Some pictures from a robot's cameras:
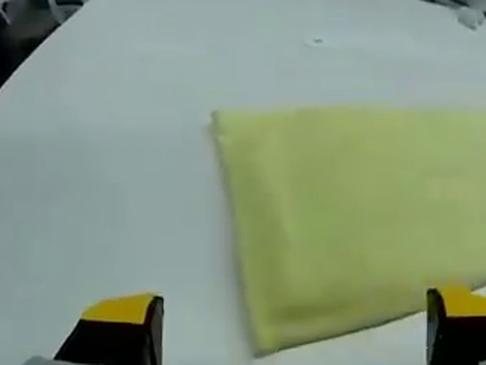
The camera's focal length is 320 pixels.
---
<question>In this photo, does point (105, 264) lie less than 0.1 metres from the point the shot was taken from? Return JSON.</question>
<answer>{"result": false}</answer>
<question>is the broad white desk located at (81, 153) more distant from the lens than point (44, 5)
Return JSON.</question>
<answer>{"result": false}</answer>
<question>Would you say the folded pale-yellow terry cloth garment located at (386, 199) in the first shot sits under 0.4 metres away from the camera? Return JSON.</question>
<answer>{"result": true}</answer>
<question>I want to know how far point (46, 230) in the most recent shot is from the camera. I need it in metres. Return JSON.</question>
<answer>{"result_m": 0.206}</answer>
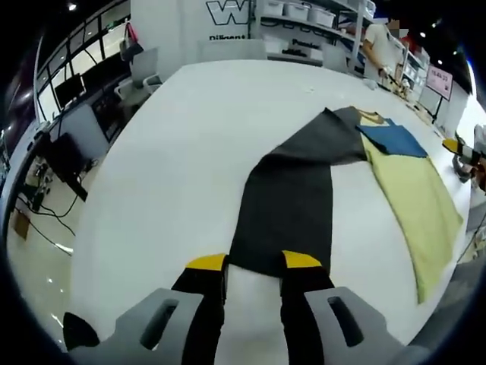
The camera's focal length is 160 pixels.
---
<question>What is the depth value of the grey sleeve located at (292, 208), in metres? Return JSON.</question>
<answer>{"result_m": 0.150}</answer>
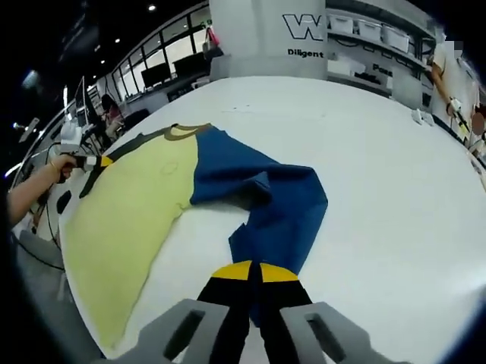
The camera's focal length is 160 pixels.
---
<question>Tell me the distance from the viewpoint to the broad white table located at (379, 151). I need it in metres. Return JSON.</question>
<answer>{"result_m": 0.225}</answer>
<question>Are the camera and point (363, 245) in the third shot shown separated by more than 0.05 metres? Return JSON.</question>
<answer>{"result": true}</answer>
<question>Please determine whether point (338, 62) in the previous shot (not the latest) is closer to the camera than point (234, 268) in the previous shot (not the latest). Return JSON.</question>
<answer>{"result": false}</answer>
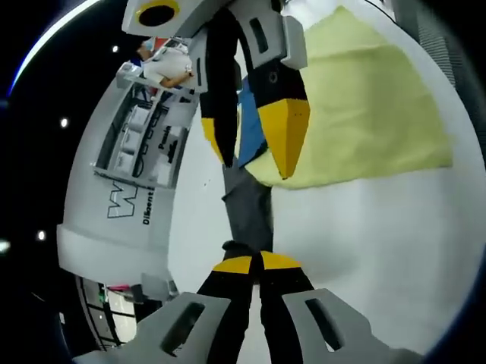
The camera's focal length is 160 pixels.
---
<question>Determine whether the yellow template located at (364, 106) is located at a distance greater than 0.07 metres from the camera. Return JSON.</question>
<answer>{"result": true}</answer>
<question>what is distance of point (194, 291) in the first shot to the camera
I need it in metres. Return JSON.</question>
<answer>{"result_m": 0.185}</answer>
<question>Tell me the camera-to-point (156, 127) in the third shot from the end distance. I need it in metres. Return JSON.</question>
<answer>{"result_m": 0.251}</answer>
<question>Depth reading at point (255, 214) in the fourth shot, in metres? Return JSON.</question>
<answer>{"result_m": 0.251}</answer>
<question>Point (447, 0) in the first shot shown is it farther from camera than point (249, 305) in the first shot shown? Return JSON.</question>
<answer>{"result": true}</answer>
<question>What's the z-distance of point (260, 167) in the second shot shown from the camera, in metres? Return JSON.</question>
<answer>{"result_m": 0.180}</answer>
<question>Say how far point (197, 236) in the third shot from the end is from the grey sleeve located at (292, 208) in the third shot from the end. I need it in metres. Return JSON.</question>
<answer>{"result_m": 0.093}</answer>
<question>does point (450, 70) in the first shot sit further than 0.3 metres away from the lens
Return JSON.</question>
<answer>{"result": true}</answer>
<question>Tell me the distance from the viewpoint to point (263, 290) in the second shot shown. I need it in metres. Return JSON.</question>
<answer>{"result_m": 0.106}</answer>
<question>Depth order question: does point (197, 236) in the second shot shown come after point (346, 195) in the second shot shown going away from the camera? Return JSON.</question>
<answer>{"result": false}</answer>
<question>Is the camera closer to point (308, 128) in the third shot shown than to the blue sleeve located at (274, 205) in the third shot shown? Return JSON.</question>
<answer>{"result": false}</answer>
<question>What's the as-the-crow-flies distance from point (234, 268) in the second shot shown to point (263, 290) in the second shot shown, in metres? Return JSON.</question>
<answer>{"result_m": 0.030}</answer>
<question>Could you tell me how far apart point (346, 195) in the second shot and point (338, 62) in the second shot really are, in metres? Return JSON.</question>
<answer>{"result_m": 2.159}</answer>
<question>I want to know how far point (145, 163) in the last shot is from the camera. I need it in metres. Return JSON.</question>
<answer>{"result_m": 2.270}</answer>
